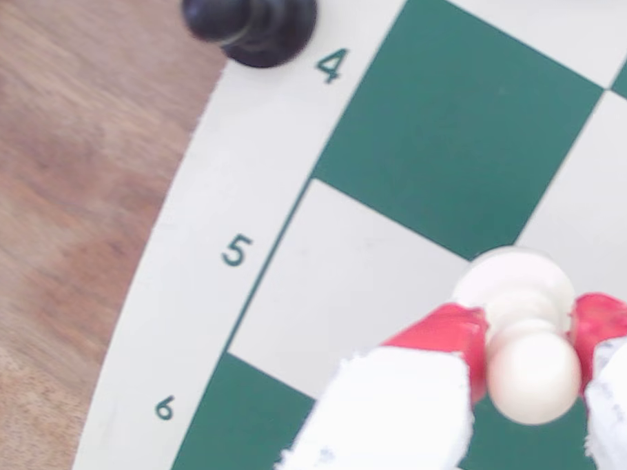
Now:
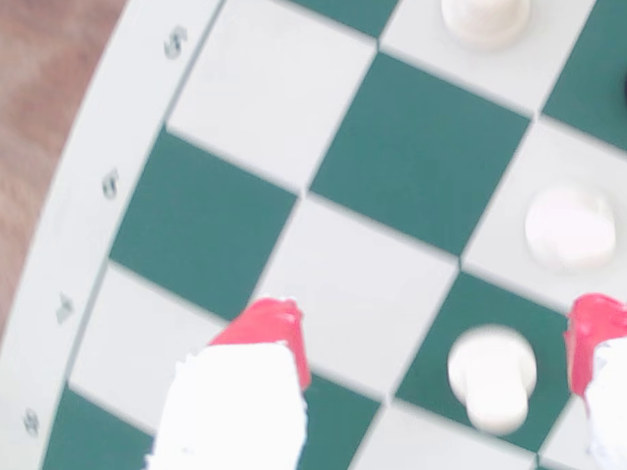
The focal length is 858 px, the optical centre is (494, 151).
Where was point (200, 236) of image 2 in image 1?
out of view
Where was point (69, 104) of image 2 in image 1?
[107, 304]
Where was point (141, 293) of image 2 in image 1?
out of view
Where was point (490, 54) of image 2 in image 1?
out of view
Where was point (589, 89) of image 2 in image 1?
out of view
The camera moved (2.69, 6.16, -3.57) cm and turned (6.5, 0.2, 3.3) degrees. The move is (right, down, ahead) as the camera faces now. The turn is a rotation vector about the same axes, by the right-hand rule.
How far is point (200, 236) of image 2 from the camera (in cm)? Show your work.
In image 1: out of view, so can't triangulate
Depth ≈ 17.9 cm
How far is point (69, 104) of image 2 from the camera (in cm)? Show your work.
In image 1: (107, 304)
Lens distortion: too large to triangulate
Depth ≈ 17.8 cm
